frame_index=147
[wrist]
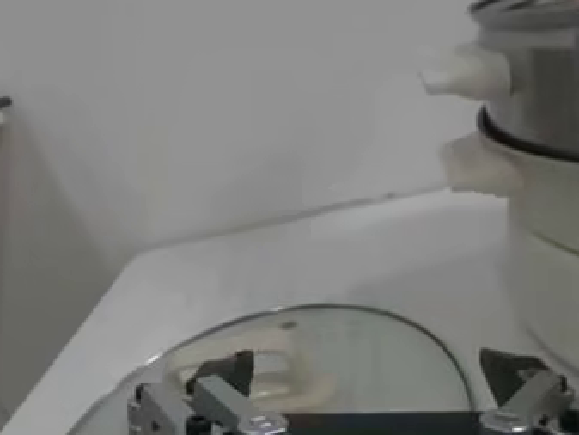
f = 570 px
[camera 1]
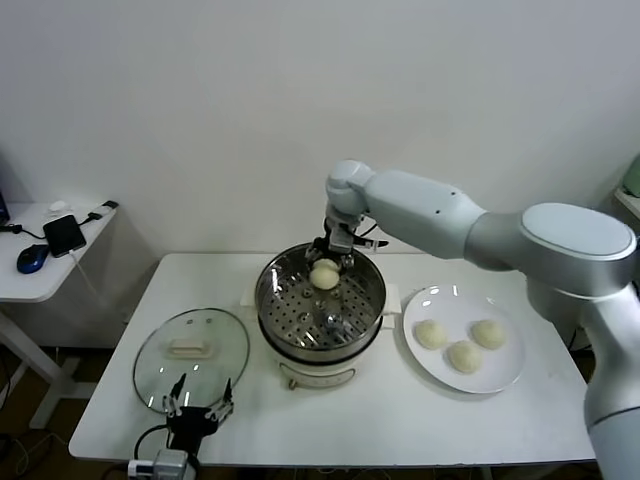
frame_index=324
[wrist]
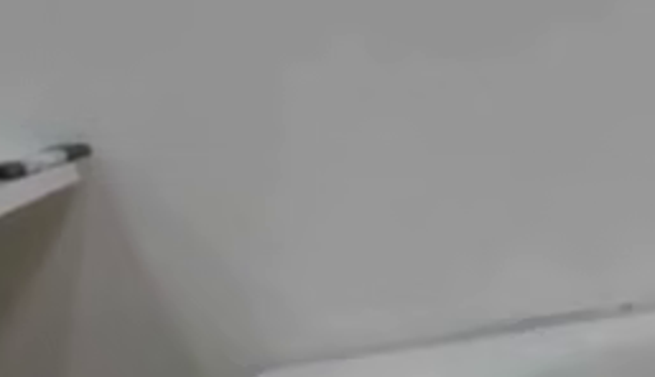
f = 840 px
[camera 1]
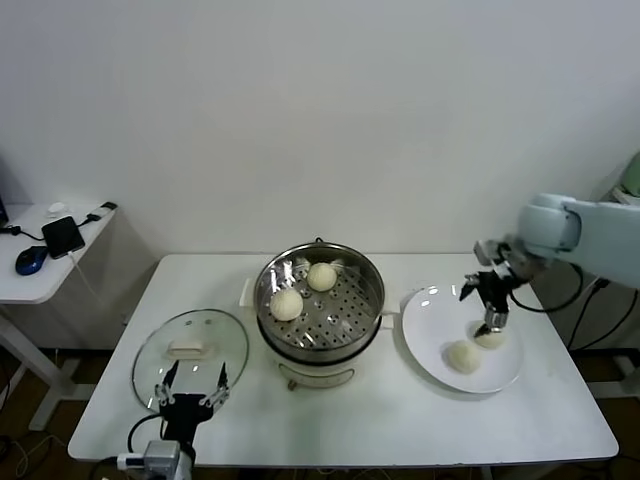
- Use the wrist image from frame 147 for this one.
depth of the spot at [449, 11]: 0.601 m.
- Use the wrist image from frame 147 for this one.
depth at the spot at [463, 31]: 0.607 m.
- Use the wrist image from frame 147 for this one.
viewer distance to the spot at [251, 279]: 0.580 m.
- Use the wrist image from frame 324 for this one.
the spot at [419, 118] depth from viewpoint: 0.665 m.
